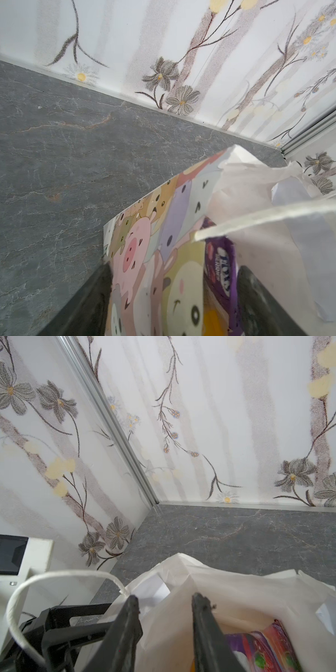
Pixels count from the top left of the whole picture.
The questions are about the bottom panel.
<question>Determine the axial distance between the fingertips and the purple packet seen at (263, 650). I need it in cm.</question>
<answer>4.7</answer>
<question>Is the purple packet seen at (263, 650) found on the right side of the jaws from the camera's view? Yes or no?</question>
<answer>yes</answer>
